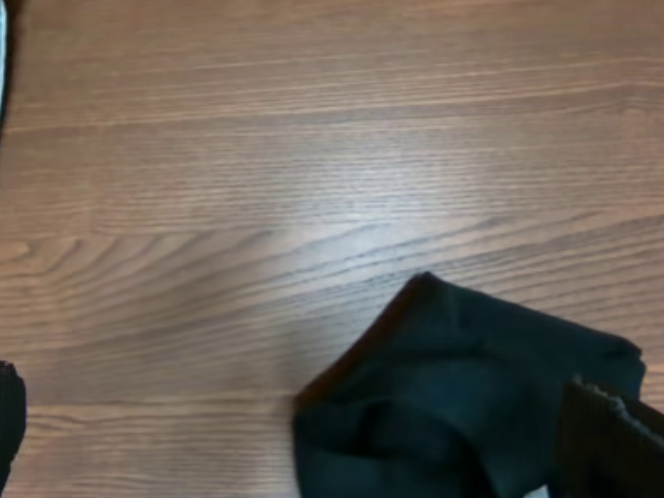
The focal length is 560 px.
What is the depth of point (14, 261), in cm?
42.5
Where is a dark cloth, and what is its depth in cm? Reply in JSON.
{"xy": [426, 418], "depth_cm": 39.1}
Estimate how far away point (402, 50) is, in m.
0.458
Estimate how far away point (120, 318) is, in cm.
42.0
